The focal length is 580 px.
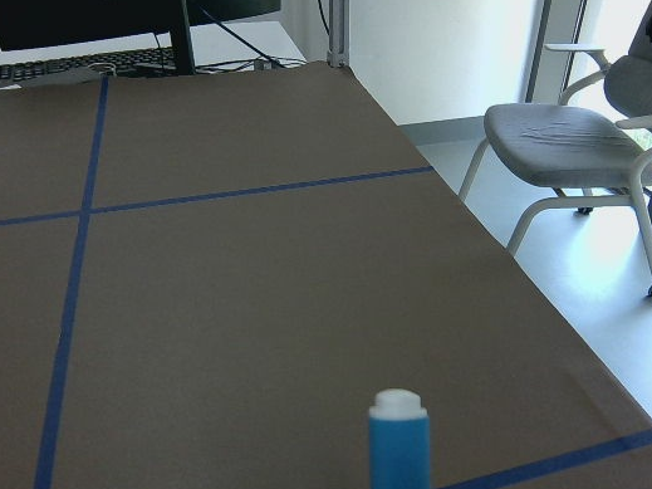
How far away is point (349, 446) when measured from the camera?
39.6cm

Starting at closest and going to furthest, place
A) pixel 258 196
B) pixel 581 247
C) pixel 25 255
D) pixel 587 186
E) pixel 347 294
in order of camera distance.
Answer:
1. pixel 347 294
2. pixel 25 255
3. pixel 258 196
4. pixel 587 186
5. pixel 581 247

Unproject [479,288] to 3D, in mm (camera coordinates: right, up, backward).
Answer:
(140, -40, -527)

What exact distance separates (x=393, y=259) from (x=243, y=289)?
14.7 cm

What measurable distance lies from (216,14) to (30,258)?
0.72 metres

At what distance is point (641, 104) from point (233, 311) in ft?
5.34

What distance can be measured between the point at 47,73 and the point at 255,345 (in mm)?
972

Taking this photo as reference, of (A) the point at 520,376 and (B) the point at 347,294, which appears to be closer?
(A) the point at 520,376

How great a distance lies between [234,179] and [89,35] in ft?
1.74

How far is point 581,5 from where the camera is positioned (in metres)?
2.42

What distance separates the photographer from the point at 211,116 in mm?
833

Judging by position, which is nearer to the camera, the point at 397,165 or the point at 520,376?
the point at 520,376

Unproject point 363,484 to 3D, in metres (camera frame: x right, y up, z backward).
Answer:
(0.024, -0.153, -0.374)

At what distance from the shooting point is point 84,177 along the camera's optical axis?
2.270 ft

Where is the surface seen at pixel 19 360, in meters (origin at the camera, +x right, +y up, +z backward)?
(-0.237, -0.089, -0.462)

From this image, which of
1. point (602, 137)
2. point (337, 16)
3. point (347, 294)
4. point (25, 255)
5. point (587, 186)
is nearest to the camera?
point (347, 294)

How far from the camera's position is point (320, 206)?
2.103 feet

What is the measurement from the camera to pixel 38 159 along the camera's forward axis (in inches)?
28.72

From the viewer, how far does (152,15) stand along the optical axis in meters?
1.05

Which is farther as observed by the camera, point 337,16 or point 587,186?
point 587,186

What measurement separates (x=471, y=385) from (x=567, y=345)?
9.6 cm

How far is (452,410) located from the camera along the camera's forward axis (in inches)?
16.48

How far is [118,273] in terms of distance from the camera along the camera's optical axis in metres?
0.55
